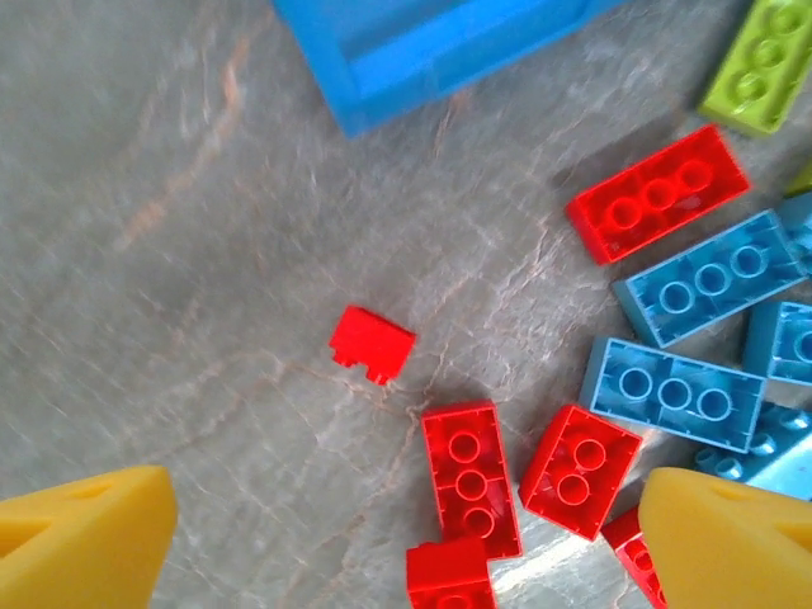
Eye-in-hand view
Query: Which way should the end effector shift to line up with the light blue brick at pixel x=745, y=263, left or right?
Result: My answer: right.
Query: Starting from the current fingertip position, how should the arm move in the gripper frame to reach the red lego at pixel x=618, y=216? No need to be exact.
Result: Move the gripper 0.09 meters to the right, 0.01 meters up and 0.14 meters forward.
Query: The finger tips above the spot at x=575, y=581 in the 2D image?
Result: Yes.
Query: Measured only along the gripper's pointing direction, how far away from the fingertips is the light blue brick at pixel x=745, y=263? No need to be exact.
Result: 0.13 meters or so.
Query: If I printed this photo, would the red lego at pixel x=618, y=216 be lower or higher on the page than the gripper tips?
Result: In the photo, the red lego at pixel x=618, y=216 appears higher than the gripper tips.
